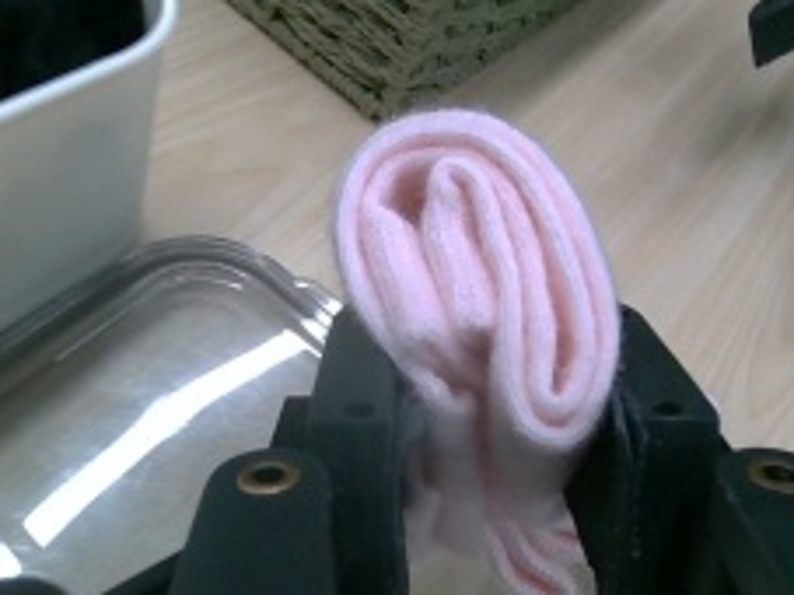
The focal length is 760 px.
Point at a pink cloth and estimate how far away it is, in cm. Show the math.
Position in the image: (477, 281)
Endpoints: (411, 381), (618, 329)
Apparent span = √((618 − 411)² + (381 − 329)²) = 213 px
Physical span ≈ 2.4 cm
Depth = focal length × physical span ÷ apparent span = 760 × 2.4 ÷ 213 = 8.6 cm
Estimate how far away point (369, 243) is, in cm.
8.8
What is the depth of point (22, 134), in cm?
13.9
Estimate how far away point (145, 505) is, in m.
0.177
